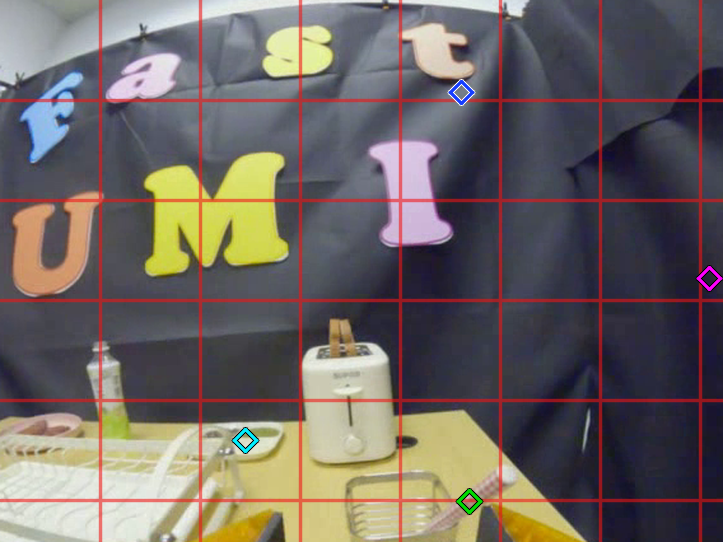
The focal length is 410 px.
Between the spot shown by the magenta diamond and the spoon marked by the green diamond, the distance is 595 millimetres.
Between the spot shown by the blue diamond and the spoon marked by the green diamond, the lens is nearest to the spoon marked by the green diamond.
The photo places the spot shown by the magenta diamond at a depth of 480 millimetres.
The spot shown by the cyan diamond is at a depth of 591 millimetres.
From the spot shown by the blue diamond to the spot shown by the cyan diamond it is 1058 millimetres.
